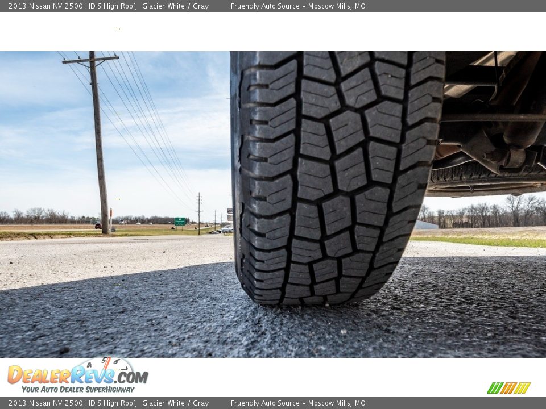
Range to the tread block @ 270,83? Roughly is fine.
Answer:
16 inches
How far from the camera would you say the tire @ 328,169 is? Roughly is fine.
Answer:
17 inches
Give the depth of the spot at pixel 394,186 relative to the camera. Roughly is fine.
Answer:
17 inches
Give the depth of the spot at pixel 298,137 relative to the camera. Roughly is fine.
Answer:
16 inches
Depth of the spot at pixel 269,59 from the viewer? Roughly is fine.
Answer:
16 inches
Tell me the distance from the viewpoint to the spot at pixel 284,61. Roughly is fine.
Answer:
16 inches
